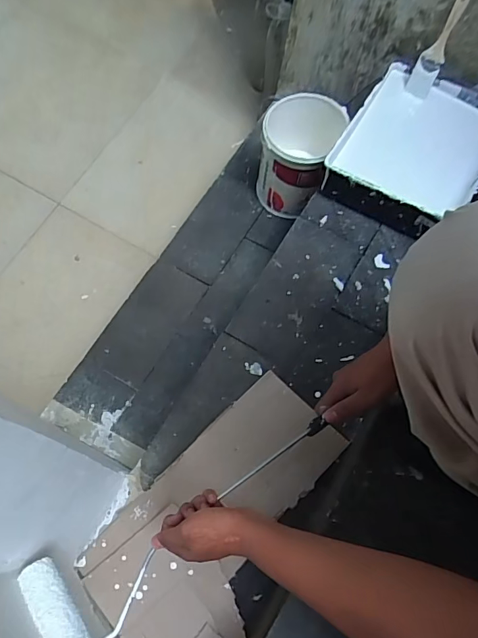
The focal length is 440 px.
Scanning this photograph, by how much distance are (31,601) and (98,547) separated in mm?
225

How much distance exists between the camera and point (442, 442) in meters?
0.454

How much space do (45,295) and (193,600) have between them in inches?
35.40

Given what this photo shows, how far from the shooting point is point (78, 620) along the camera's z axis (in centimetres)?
43.9

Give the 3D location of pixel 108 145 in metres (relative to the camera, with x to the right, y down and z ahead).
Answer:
(-0.406, -0.520, 1.423)

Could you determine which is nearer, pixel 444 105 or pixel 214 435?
pixel 214 435

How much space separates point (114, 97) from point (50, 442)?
4.779 feet

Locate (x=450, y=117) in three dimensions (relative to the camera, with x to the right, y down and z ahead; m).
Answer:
(0.450, -0.422, 1.085)

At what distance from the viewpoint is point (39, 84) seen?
142.0 centimetres

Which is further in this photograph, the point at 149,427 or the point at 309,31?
the point at 309,31

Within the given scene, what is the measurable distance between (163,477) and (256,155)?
0.886 meters

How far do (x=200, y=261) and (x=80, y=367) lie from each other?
15.03 inches

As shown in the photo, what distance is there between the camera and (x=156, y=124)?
61.58 inches

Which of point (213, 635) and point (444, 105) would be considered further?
point (444, 105)

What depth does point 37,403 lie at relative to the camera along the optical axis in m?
1.073

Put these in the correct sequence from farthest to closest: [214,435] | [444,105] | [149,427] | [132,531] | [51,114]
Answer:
[51,114] → [444,105] → [149,427] → [214,435] → [132,531]

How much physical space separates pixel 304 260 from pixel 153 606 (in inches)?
27.07

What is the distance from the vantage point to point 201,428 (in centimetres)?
76.7

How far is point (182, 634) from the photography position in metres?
0.612

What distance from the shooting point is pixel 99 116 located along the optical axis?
1499 mm

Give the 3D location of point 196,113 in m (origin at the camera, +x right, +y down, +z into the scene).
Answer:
(-0.153, -0.670, 1.599)

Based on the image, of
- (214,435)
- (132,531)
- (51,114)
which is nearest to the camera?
(132,531)

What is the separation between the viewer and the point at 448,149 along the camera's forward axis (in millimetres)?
1083
